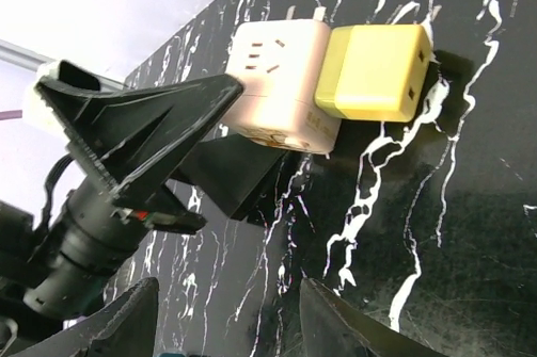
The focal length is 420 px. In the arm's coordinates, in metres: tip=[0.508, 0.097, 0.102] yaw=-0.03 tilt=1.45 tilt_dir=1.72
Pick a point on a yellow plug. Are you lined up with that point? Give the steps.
Yellow plug: pixel (373, 70)
Going straight down, the gripper lands at: (391, 322)
Error right in the image ≈ 0.042 m (as if seen from straight overhead; perspective puts the point's pixel left of the landing spot)
Error up in the image ≈ 0.103 m
Image right, in the arm's axes = (cos(yaw), sin(yaw)) = (cos(-0.03), sin(-0.03)) = (1.000, -0.030)
Image up, in the arm's axes = (-sin(yaw), cos(yaw)) = (0.030, 1.000)
Move = error right * image right + error up * image up = 0.042 * (1.000, -0.030) + 0.103 * (0.030, 1.000) = (0.045, 0.102) m
Target = tip + move = (0.508, 0.097) + (0.045, 0.102) = (0.553, 0.199) m
Distance to move = sqrt(0.045^2 + 0.102^2) = 0.111 m
Lined up (within 0.02 m)? 0.111 >= 0.02, so no
